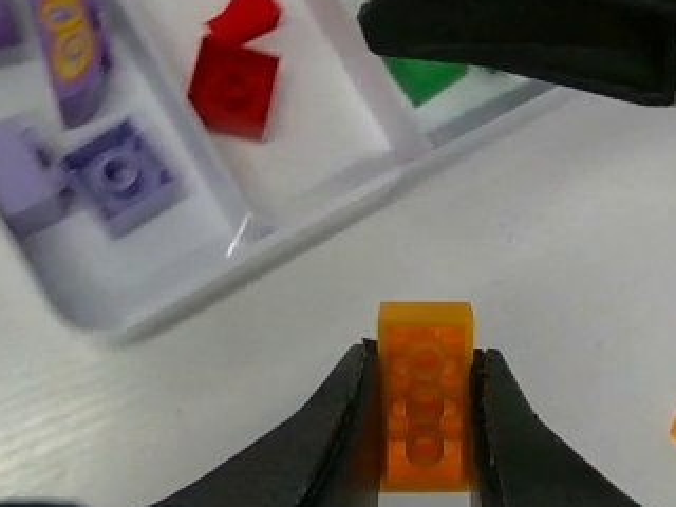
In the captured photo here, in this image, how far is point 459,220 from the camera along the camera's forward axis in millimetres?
375

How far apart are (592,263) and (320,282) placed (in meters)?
0.132

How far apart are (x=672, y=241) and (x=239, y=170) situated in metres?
0.214

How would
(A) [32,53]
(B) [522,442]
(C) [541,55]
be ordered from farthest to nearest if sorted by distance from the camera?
(A) [32,53]
(C) [541,55]
(B) [522,442]

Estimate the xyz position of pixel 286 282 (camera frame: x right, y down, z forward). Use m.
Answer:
(-0.021, 0.012, 0.352)

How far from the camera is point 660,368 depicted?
0.381 metres

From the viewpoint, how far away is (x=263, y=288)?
349 mm

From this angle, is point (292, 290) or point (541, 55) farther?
point (292, 290)

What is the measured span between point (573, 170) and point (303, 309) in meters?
0.150

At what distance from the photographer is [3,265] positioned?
1.087ft

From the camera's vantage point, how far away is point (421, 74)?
0.365 metres

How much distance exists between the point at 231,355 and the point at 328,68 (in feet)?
0.435

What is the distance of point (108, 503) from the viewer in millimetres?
320

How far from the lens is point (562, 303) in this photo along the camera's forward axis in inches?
14.86

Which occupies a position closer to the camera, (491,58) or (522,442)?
(522,442)

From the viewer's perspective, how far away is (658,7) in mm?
174

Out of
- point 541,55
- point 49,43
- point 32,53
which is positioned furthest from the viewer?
point 32,53

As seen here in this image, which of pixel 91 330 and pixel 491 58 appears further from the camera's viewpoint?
pixel 91 330

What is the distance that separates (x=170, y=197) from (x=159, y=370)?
2.66 inches

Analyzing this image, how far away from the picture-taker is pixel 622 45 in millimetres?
189

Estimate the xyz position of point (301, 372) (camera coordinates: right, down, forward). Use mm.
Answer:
(-14, 49, 346)

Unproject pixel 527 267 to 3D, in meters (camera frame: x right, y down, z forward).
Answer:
(0.088, 0.006, 0.377)
